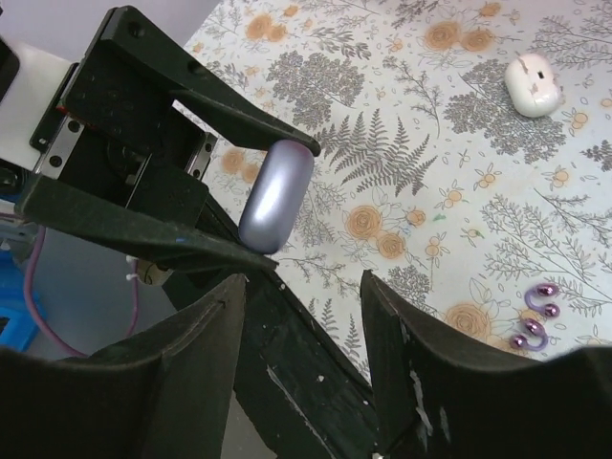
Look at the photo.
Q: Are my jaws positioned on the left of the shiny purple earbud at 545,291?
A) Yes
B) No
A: A) Yes
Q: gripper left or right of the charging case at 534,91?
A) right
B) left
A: B) left
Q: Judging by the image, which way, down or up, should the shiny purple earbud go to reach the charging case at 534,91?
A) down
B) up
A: B) up
